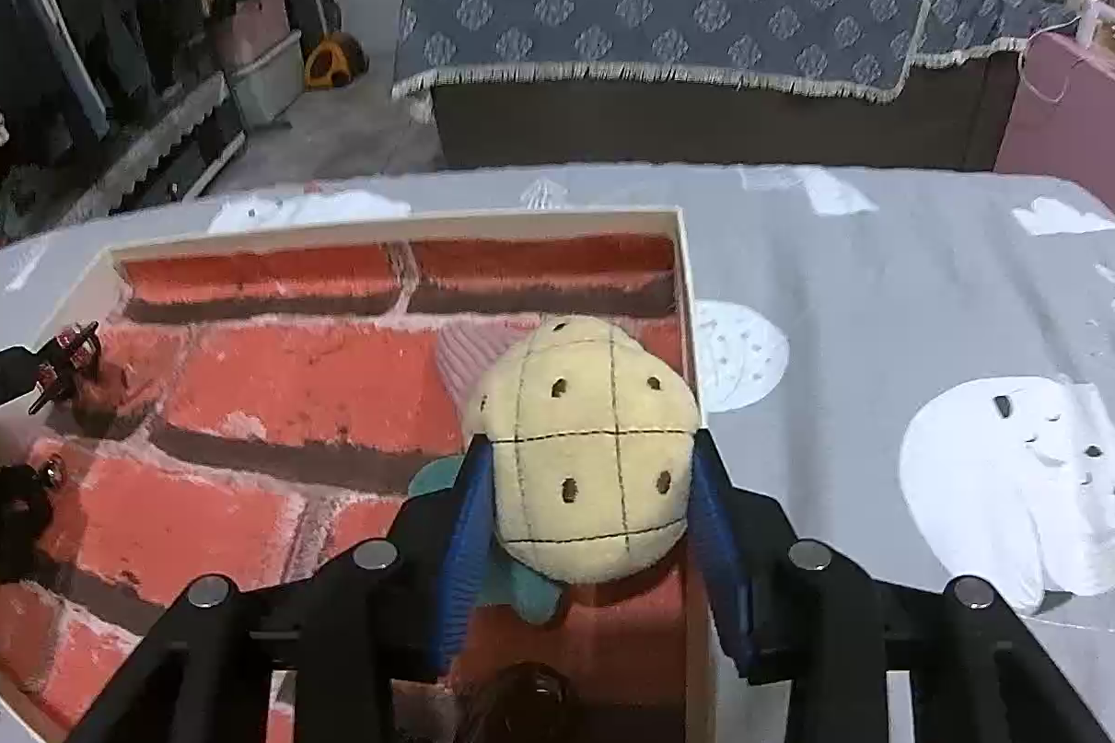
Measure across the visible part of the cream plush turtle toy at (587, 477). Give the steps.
Physical size ≈ 6.3 cm
Edges: (569, 316), (599, 583)
Size in the image = √((599 − 569)² + (583 − 316)²) = 269 px
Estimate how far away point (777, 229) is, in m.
0.25
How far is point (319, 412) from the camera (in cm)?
19.8
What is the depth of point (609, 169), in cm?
30.7
